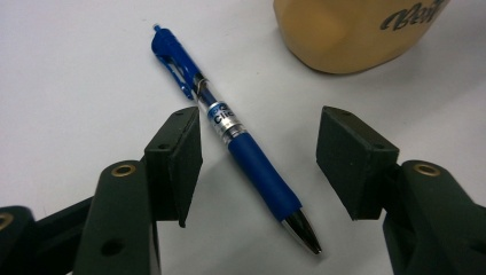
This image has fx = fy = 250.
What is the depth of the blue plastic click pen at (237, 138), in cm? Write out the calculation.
Physical span ≈ 1.1 cm
Endpoints: (227, 146), (246, 132)
Span in pixels = √((246 − 227)² + (146 − 132)²) = 24 px
Distance = focal length × physical span ÷ span in pixels = 250 × 1.1 ÷ 24 = 11.5 cm
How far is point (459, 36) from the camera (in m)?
0.14
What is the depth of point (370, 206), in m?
0.07
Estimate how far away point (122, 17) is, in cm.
17.0
